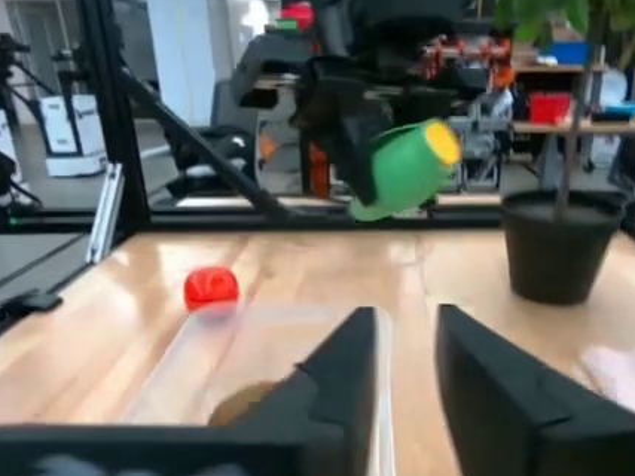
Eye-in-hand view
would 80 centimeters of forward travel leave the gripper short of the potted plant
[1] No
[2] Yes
1
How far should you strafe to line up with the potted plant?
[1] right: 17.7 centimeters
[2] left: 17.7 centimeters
1
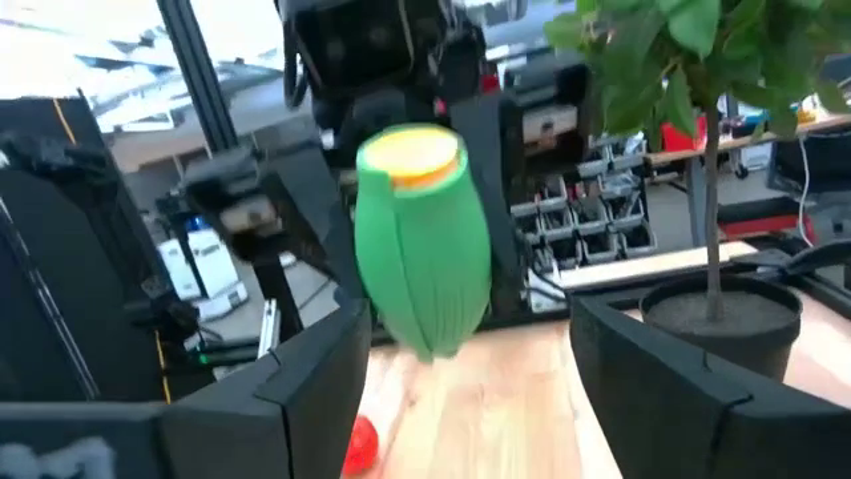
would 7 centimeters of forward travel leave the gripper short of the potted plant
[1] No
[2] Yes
2
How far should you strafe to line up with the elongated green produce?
Left: 1.2 centimeters.
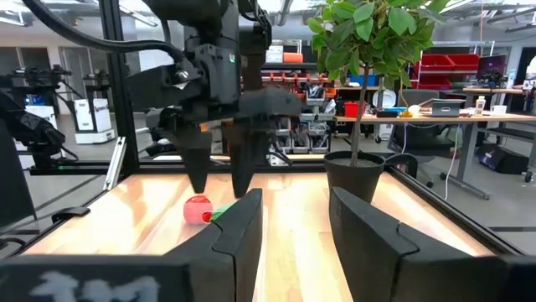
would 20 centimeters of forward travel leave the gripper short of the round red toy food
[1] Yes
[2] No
1
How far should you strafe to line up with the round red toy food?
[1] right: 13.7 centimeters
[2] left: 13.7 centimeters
2
